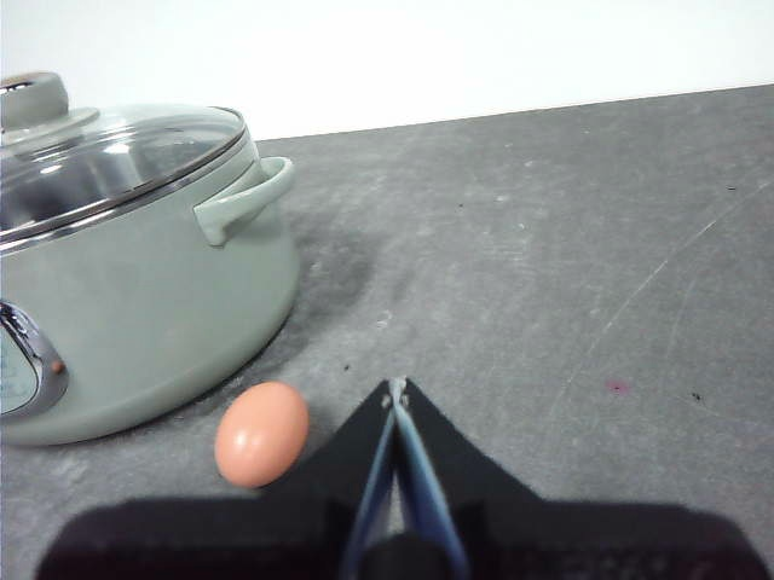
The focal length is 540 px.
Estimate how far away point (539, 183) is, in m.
0.532
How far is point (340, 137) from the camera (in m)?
0.810
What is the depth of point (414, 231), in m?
0.497
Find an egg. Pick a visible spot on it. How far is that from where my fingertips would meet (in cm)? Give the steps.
Where the fingertips would meet: at (396, 393), depth ≈ 13.4 cm
Egg: at (260, 433), depth ≈ 26.9 cm
Ahead = object depth - fingertip depth = 26.9 - 13.4 = 13.5 cm
Right of the fingertips ≈ -6.7 cm
Down from the fingertips ≈ 4.6 cm
Distance = √(ahead² + right² + down²) = √(13.5² + (-6.7)² + 4.6²) = 15.8 cm
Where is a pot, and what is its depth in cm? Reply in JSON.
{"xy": [134, 291], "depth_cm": 28.1}
